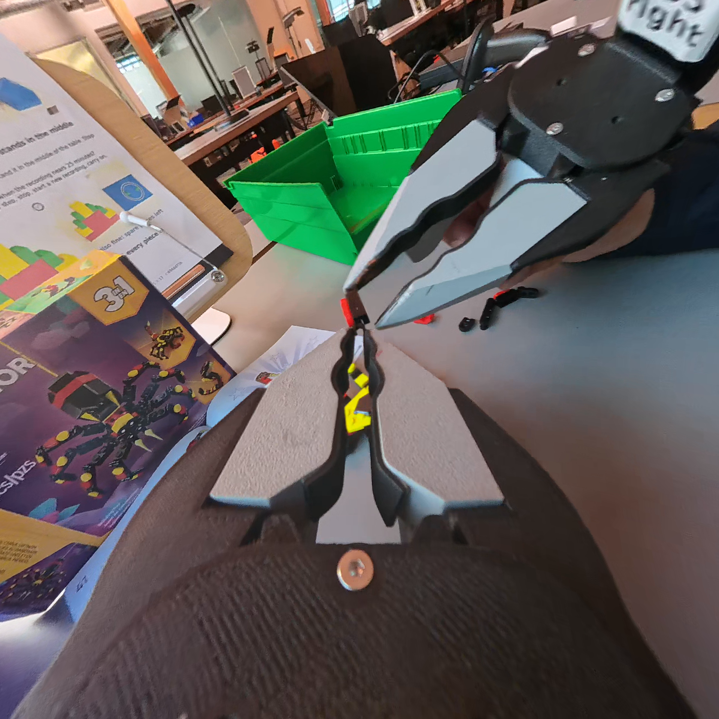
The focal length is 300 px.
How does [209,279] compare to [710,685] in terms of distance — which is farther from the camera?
[209,279]

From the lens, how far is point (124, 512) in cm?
22.6

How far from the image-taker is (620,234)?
17.0cm

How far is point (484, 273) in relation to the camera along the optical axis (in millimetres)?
133

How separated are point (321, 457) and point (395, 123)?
488mm

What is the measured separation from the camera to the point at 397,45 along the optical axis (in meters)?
2.706

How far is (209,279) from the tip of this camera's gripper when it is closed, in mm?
209

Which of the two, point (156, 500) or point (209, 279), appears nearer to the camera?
point (156, 500)

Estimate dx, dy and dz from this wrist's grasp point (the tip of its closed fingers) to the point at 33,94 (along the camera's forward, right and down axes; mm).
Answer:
(99, -272, -206)

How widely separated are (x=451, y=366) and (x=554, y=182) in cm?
12.2

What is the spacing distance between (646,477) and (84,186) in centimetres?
44.3

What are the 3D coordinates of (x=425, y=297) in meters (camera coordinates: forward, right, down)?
(0.139, 0.031, -0.029)

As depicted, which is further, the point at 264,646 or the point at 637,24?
the point at 637,24

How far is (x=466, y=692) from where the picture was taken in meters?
0.038

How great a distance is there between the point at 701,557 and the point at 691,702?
0.048 meters

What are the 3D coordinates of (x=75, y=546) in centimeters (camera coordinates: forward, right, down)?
(20.5, -19.3, 12.7)

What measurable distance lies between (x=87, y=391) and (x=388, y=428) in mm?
208

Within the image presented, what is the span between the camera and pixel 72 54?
4.511 meters

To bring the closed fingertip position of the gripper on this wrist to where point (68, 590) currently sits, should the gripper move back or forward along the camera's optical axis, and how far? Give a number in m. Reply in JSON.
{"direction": "forward", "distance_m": 0.052}

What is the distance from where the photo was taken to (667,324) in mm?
187

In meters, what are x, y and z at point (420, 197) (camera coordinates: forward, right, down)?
(0.144, 0.029, -0.077)

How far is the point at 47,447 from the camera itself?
7.04 inches

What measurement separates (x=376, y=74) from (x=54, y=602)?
1066 mm

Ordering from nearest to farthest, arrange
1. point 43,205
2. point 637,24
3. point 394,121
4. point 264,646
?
point 264,646 < point 637,24 < point 43,205 < point 394,121

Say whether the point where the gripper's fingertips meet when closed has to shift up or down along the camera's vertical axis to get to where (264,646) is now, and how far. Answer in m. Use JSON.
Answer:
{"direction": "down", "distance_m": 0.055}

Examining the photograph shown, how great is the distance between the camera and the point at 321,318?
0.316m

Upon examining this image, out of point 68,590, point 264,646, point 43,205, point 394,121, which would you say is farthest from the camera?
point 394,121
